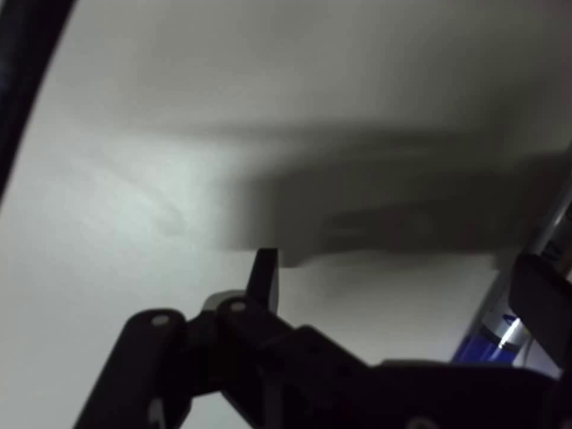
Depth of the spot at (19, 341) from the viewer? 7.6in
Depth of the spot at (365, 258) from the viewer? 6.9in
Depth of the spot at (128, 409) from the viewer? 3.2in
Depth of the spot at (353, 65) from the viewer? 6.1in
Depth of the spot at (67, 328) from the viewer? 7.5in
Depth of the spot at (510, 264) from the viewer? 6.8in
